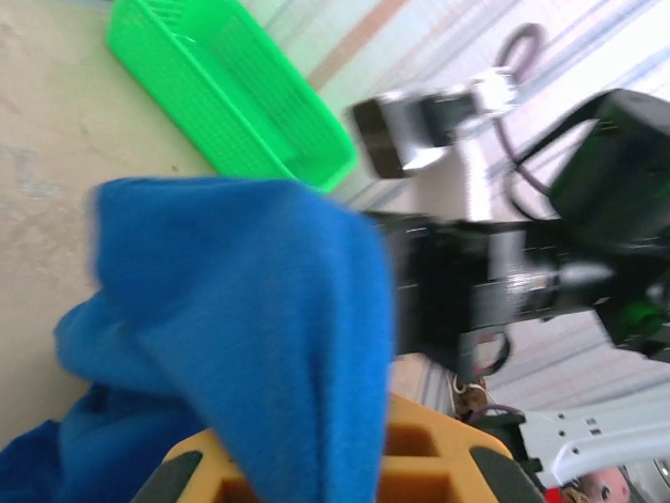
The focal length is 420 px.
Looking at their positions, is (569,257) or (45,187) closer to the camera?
(569,257)

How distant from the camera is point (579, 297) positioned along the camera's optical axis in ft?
0.741

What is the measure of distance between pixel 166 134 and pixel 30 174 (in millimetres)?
189

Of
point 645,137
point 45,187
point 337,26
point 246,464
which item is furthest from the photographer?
point 337,26

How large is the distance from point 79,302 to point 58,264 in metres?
0.037

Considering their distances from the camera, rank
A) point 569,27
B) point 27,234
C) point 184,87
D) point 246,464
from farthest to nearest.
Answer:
point 569,27
point 184,87
point 27,234
point 246,464

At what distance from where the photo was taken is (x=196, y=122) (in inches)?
20.07

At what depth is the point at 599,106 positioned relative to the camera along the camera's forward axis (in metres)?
0.201

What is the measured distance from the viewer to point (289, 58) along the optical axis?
0.690m

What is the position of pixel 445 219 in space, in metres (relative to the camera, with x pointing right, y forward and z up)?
(0.055, 0.207, 0.016)

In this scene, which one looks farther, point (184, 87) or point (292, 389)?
point (184, 87)

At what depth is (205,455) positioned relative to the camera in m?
0.063

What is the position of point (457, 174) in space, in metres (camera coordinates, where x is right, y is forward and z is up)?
(0.058, 0.197, 0.036)

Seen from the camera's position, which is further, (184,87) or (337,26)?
(337,26)

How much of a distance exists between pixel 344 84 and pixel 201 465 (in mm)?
692

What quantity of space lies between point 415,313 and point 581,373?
696 mm

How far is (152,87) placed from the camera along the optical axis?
513mm

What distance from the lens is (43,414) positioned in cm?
27.1

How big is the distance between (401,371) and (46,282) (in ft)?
1.559

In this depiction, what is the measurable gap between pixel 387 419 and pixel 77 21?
62.4 centimetres

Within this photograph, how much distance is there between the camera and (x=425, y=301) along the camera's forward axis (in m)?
0.189

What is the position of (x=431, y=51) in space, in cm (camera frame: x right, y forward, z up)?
(14.6, 62.4, 30.2)

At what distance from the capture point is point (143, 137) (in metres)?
0.480
